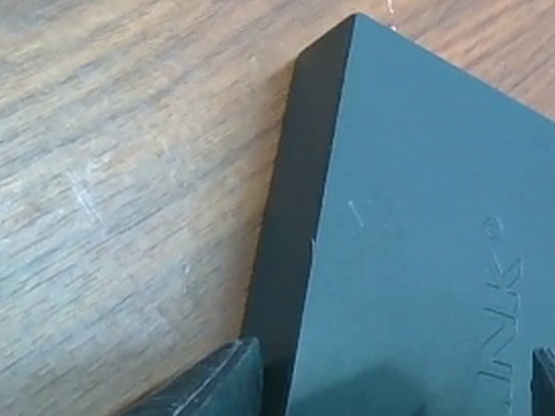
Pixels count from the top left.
Operator: Would the spot at (x=94, y=347) be more than 400 millimetres from the camera in this shot?
Robot: No.
Operator: Who's farther from the camera here, the spot at (x=217, y=29) or the spot at (x=11, y=168)? Answer in a sentence.
Robot: The spot at (x=217, y=29) is further.
Operator: What's the length of the vector from the spot at (x=390, y=278) to the spot at (x=221, y=84)? Answer in a sentence.
Robot: My estimate is 58 millimetres.
Operator: Depth of the spot at (x=221, y=84) from the viewer? Tell me briefly.
Robot: Roughly 181 millimetres.
Operator: Camera distance of the spot at (x=462, y=160)? Tell me briefly.
Robot: Looks like 175 millimetres.
Operator: Guess how far the spot at (x=107, y=408) is from the lens. Answer in a sentence.
Robot: I'd say 153 millimetres.
Operator: how far is it the spot at (x=217, y=29) to the spot at (x=107, y=408)
Answer in a sentence.
Robot: It's about 84 millimetres.
Operator: Please give distance of the spot at (x=11, y=168) from the spot at (x=94, y=347). Tell me briefly.
Robot: Roughly 36 millimetres in a straight line.
